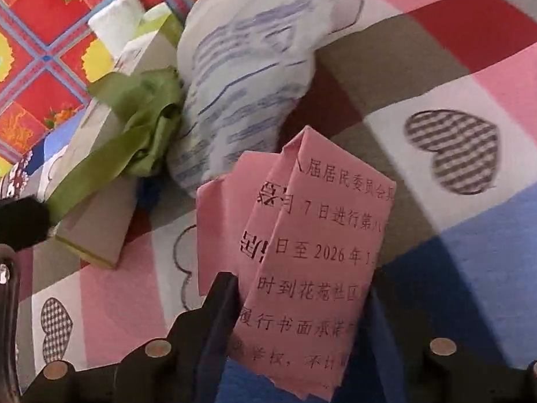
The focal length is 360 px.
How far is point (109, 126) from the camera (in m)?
0.188
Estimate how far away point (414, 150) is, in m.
0.169
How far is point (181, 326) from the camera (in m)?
0.083
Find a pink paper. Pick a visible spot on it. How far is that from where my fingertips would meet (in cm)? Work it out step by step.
Where the fingertips would meet: at (306, 287), depth ≈ 12.9 cm
Pink paper: at (294, 221), depth ≈ 10.0 cm
Ahead = object depth − fingertip depth = 10.0 − 12.9 = -2.9 cm
Right of the fingertips ≈ -0.3 cm
Down from the fingertips ≈ -2.7 cm
Straight-line distance = √(ahead² + right² + down²) = √((-2.9)² + (-0.3)² + (-2.7)²) = 4.0 cm
